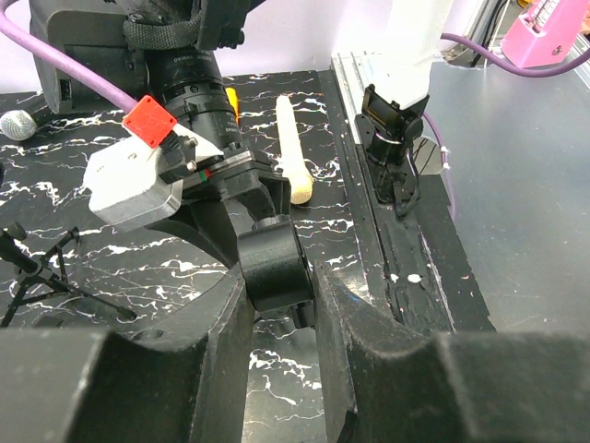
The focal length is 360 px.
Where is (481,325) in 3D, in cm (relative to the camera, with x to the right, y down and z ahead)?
(25.7, 13.4, 47.6)

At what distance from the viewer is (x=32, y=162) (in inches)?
24.62

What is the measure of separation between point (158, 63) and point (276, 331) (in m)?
0.346

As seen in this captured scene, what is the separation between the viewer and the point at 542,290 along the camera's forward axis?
0.503 meters

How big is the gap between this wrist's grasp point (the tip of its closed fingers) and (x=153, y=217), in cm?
8.7

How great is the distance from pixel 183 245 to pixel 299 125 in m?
0.308

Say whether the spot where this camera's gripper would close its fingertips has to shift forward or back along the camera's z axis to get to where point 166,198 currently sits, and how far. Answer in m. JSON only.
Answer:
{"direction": "forward", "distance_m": 0.037}

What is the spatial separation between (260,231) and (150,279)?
0.438 meters

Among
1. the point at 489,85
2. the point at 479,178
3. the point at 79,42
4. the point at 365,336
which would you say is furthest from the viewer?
the point at 489,85

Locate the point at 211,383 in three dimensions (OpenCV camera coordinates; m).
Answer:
(-0.014, 0.030, 0.067)

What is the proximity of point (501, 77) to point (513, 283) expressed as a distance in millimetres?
470

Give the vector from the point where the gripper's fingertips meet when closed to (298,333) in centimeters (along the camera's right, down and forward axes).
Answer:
(1.5, 12.4, 32.3)

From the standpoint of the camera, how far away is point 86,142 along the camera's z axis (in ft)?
2.129

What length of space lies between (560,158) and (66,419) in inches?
31.25

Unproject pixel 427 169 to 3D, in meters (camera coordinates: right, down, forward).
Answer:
(0.237, -0.094, 0.615)

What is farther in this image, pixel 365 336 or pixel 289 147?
pixel 289 147

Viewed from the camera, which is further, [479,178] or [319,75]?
[319,75]

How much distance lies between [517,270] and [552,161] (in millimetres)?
246

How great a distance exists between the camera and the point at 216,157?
0.230 meters

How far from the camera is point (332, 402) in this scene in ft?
0.291

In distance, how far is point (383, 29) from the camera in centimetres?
74.6

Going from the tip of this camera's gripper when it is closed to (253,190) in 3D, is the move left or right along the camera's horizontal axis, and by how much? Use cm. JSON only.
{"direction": "left", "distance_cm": 2.0}

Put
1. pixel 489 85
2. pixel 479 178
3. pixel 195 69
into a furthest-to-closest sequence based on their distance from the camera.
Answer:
pixel 489 85 > pixel 479 178 > pixel 195 69

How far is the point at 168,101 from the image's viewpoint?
253 millimetres

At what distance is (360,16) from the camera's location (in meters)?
0.713

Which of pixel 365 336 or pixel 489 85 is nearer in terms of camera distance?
pixel 365 336

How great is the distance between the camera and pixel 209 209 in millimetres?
289
